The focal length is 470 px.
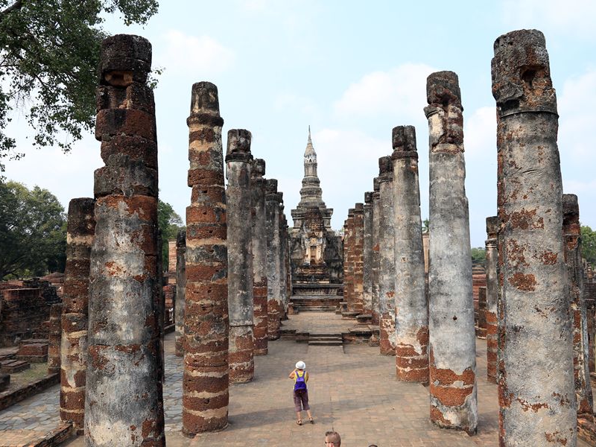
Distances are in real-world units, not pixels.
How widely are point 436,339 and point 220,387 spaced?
4.20m

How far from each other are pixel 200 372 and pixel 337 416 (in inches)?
119

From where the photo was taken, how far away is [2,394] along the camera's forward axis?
1122 cm

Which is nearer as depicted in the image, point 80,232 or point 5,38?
point 80,232

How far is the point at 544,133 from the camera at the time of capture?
186 inches

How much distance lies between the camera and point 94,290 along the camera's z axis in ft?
16.3

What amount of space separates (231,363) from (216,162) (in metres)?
5.78

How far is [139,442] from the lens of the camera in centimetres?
479

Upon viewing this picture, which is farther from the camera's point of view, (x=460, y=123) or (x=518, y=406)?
(x=460, y=123)

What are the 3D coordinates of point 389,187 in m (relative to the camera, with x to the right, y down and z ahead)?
(3.17, -1.25, 16.18)

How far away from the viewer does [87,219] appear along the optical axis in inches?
378

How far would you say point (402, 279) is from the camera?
12.2 meters

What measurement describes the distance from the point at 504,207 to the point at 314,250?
142 ft

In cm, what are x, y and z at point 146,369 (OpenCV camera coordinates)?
(-158, 153, 491)

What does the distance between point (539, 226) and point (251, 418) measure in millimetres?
7212

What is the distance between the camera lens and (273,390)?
11.8 meters

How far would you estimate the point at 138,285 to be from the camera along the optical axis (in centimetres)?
495

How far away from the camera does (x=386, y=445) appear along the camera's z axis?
8.06 meters

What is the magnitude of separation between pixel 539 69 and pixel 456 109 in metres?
4.50

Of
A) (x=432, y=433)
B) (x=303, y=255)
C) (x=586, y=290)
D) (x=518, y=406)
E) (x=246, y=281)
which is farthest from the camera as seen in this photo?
(x=303, y=255)

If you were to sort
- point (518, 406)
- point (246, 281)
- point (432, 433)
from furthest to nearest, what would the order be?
point (246, 281) > point (432, 433) > point (518, 406)

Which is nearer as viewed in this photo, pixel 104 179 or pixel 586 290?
pixel 104 179

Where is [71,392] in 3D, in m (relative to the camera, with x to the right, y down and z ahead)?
(-4.52, 3.37, 9.41)
